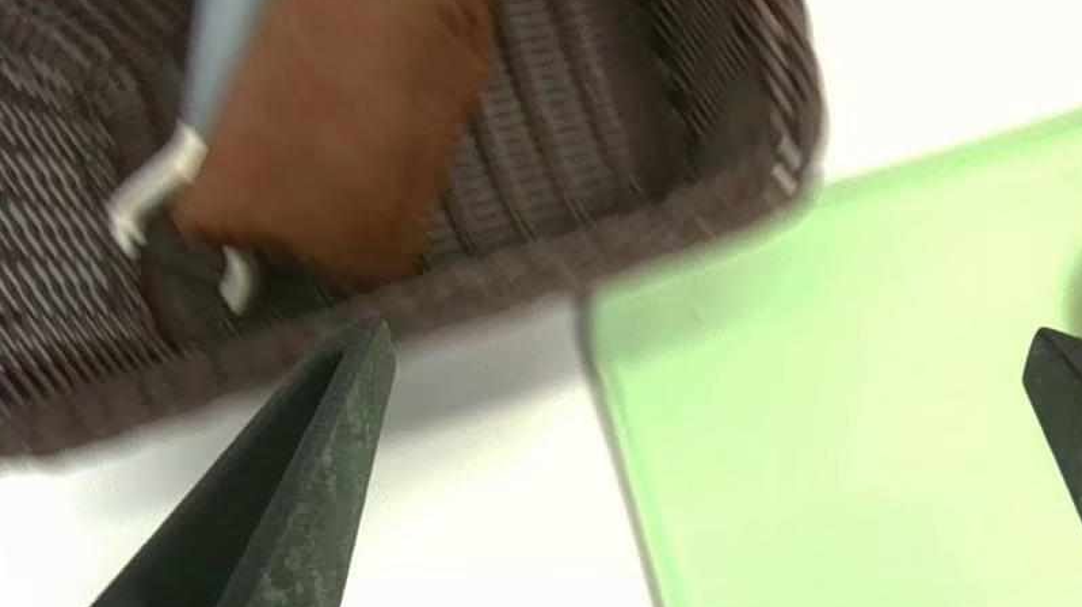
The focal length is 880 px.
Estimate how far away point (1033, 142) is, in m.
0.33
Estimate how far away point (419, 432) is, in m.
0.35
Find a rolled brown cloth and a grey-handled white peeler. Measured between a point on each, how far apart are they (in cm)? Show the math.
Rolled brown cloth: at (343, 87), depth ≈ 28.6 cm
Grey-handled white peeler: at (206, 87), depth ≈ 31.1 cm
Offset in the image plane ≈ 5.8 cm
Depth offset = 31.1 − 28.6 = 2.5 cm
Total distance = √(offset in the image plane² + depth offset²) = √(5.8² + 2.5²) = 6.3 cm
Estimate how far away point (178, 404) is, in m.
0.26
